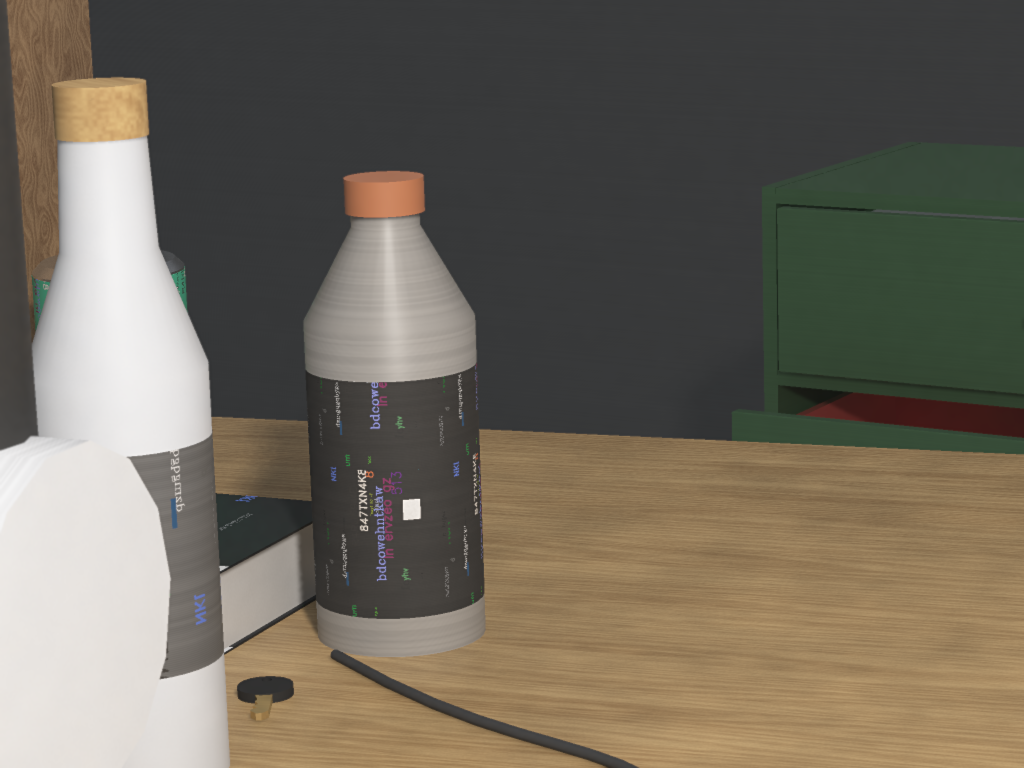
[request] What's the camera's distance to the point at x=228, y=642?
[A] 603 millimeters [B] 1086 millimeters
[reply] B
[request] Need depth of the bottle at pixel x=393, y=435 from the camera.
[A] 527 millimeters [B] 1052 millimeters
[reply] B
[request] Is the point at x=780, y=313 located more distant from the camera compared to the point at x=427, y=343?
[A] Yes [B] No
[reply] A
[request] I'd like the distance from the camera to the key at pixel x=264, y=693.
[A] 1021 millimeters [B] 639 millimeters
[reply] A
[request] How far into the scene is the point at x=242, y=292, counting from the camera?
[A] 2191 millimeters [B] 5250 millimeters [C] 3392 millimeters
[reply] B
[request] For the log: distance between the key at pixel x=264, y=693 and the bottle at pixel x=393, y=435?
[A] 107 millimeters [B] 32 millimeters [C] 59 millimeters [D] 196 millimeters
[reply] A
